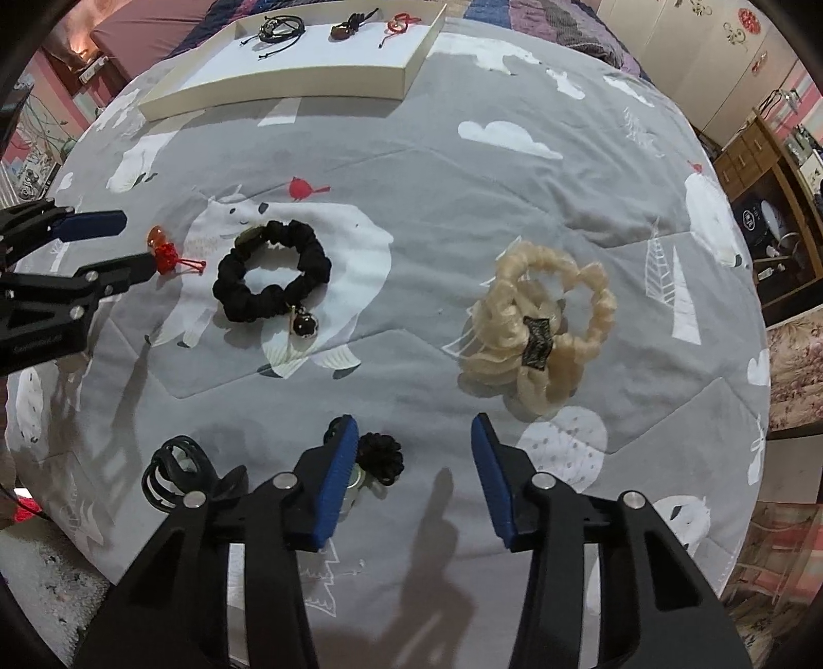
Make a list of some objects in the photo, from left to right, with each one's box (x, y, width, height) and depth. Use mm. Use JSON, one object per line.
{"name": "red string bracelet", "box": [147, 226, 60, 49], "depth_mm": 154}
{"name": "black cord bracelet", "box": [212, 220, 120, 118], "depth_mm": 148}
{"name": "black hair scrunchie", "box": [323, 417, 81, 69], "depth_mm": 133}
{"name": "beige hair scrunchie", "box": [462, 241, 155, 174], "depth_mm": 139}

